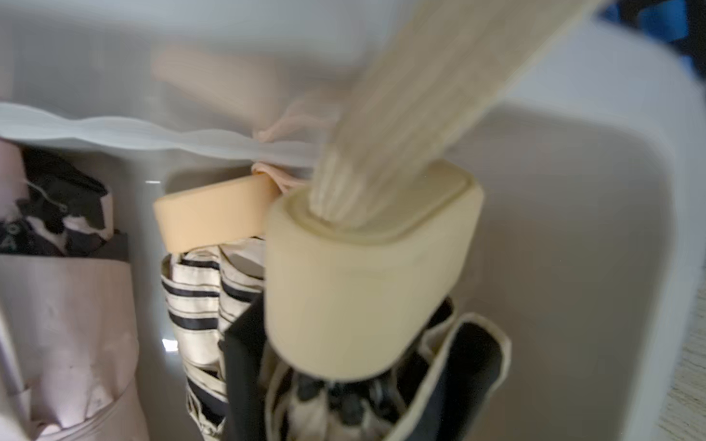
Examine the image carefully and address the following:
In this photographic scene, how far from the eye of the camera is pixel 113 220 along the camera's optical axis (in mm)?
141

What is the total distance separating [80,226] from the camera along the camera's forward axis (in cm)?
11.7

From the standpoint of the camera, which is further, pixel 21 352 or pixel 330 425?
pixel 21 352

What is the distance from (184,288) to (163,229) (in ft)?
0.08

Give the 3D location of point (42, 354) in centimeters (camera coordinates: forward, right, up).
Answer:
(10.4, -10.5, -4.2)

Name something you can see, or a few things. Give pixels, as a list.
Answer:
- cream handle (363, 298)

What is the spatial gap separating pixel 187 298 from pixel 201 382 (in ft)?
0.12

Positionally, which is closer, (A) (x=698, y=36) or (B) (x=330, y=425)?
(B) (x=330, y=425)

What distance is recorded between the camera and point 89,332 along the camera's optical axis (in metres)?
0.12

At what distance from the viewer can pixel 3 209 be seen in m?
0.10

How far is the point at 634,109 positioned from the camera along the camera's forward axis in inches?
2.01

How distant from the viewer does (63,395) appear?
10.6cm

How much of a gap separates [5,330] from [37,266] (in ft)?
0.07

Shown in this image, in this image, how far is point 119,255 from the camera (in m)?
0.13

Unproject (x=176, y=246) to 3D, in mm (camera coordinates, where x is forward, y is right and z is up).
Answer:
(124, -69, -10)

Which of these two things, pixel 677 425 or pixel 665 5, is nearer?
pixel 665 5

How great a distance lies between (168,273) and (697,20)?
22.2 cm

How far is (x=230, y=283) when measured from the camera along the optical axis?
0.13m
